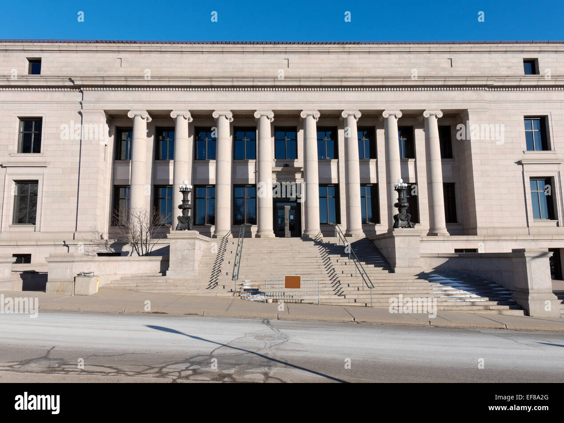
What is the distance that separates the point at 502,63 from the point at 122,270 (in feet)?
102

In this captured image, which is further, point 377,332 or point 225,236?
point 225,236

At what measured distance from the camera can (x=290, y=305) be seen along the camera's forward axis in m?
14.4

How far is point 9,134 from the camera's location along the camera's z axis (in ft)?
86.3

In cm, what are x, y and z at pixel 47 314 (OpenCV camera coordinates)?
(-742, 326, 1153)

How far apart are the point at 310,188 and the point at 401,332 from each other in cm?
1713

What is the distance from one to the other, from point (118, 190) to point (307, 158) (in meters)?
15.0

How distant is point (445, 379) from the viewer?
19.1 ft

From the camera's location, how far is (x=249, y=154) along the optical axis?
1172 inches

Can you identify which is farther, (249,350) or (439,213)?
(439,213)

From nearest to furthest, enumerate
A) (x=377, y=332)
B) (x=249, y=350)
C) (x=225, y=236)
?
1. (x=249, y=350)
2. (x=377, y=332)
3. (x=225, y=236)

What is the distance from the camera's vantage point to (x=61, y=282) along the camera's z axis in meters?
16.0

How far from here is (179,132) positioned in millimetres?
26803

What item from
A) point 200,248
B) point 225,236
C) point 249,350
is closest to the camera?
point 249,350

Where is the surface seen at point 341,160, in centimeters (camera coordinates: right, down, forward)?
(479, -409, 2918)

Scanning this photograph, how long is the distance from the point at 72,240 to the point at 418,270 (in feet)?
73.1

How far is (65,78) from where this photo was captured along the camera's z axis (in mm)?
26590

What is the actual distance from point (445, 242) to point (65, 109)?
2838 centimetres

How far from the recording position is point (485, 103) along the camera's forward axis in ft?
89.6

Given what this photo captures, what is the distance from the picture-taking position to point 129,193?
93.6ft

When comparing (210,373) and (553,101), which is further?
(553,101)

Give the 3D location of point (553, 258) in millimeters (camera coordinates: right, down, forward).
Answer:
(19317, 3359, 26007)

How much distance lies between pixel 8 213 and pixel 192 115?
1471cm
